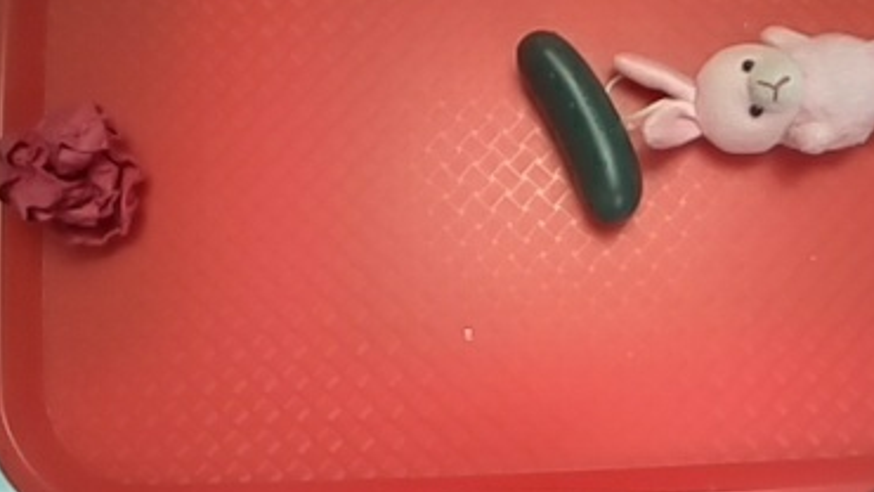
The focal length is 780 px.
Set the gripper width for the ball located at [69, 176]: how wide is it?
4.6 cm

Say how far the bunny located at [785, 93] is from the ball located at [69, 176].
25.6 cm

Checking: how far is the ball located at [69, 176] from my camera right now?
27.5 cm

